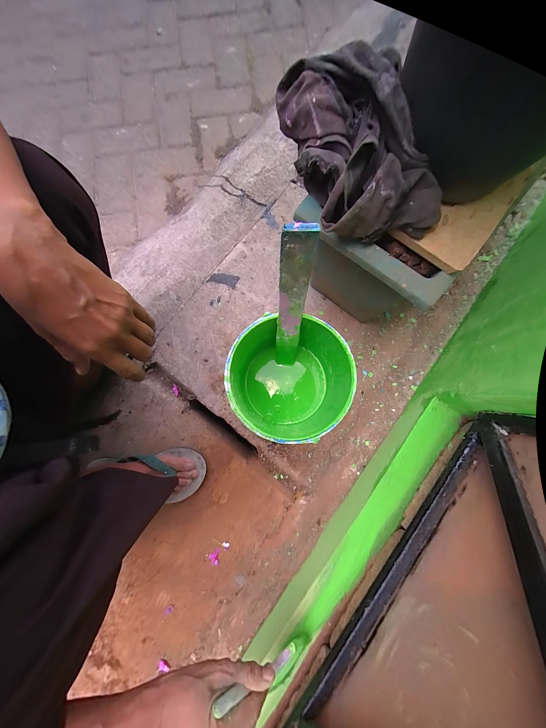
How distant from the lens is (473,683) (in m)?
0.201

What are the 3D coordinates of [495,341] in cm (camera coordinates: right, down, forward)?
(36.4, -3.8, 38.4)

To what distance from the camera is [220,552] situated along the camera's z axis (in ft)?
1.539

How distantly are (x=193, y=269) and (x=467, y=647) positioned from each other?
73.5 centimetres

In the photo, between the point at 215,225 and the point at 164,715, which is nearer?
the point at 164,715

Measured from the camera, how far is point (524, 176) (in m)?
0.311

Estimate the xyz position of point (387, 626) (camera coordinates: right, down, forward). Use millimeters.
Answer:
(144, 330, 295)

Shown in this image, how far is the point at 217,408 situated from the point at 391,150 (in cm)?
49.2

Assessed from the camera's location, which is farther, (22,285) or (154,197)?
(154,197)

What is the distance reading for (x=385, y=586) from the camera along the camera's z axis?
314 mm

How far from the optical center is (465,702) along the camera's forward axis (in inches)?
7.80

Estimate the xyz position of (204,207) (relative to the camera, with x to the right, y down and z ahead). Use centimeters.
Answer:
(-19.3, -44.1, 66.2)

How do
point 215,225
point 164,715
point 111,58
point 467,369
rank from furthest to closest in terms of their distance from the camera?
point 111,58 > point 215,225 > point 467,369 > point 164,715

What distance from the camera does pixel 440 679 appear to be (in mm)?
219

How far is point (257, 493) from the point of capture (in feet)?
1.600

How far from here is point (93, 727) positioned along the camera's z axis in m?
0.233

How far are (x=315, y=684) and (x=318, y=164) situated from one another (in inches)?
25.29

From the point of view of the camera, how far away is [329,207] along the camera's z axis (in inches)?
10.77

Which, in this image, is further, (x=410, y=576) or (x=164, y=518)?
(x=164, y=518)

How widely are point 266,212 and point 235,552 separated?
2.582 ft

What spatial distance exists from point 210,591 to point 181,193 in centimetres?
105.1

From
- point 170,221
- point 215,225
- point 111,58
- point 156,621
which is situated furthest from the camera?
point 111,58

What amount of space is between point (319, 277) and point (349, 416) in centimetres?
30.7
